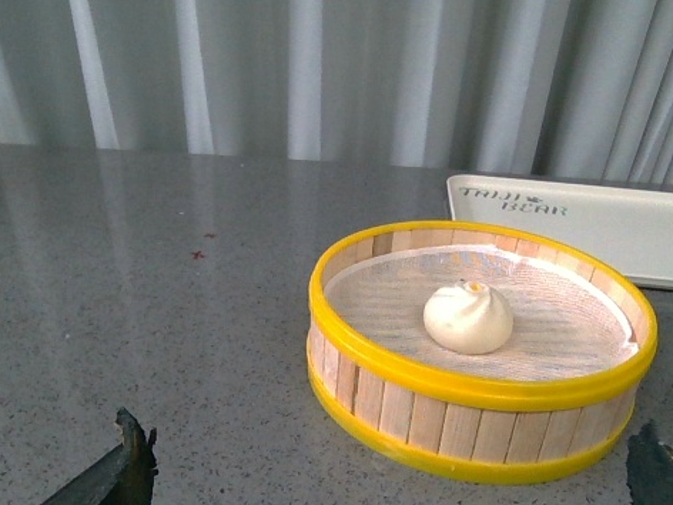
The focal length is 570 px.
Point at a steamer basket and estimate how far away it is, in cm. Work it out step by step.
Pixel: (466, 427)
Opposite edges: (310, 310), (635, 391)
Size in pixels = sqrt((635 - 310)^2 + (391 - 310)^2) = 335 px
True size: about 18.8 cm
Distance from the camera = focal length * true size / size in pixels = 570 * 18.8 / 335 = 32.0 cm
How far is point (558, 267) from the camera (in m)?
0.43
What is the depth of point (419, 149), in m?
0.79
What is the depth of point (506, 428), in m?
0.29
